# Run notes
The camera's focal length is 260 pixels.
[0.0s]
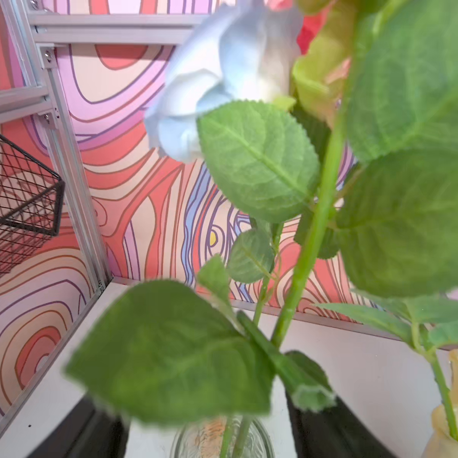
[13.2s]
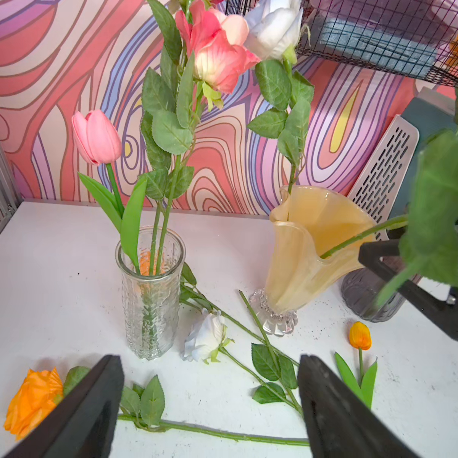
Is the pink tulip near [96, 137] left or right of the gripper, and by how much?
9.2 cm left, approximately.
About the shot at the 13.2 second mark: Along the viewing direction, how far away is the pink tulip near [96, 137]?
The camera is 21.2 cm from the pink tulip near [96, 137].
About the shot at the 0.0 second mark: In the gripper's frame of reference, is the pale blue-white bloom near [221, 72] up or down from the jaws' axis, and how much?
Looks like 9.2 cm up.
